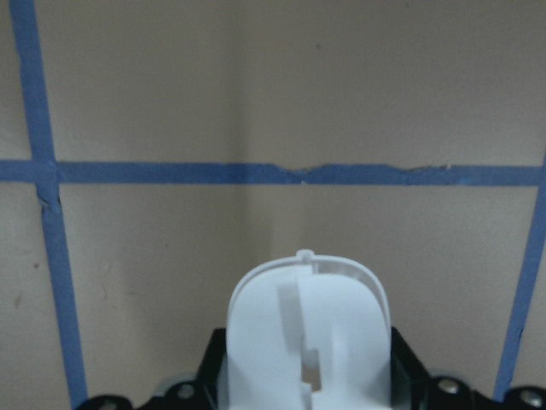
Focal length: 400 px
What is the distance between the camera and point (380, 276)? From the look of it, point (380, 276) is 8.0 inches from the camera.
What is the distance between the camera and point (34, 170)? From the look of it, point (34, 170) is 6.9 inches from the camera.
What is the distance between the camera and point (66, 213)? From the look of it, point (66, 213) is 7.2 inches from the camera.
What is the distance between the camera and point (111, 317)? From the look of it, point (111, 317) is 7.9 inches from the camera.
